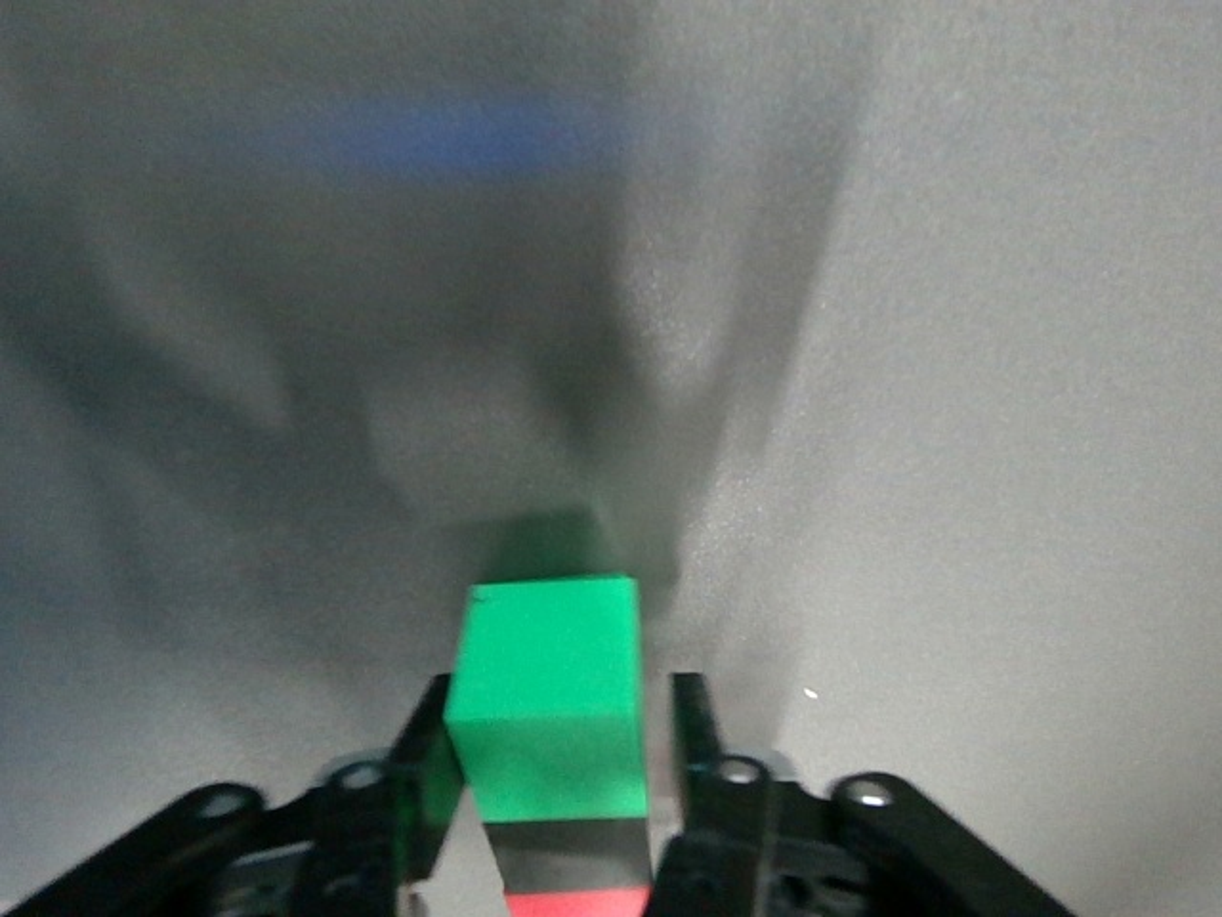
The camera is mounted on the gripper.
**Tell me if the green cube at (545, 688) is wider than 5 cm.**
no

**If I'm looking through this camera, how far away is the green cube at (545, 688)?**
Around 0.132 m.

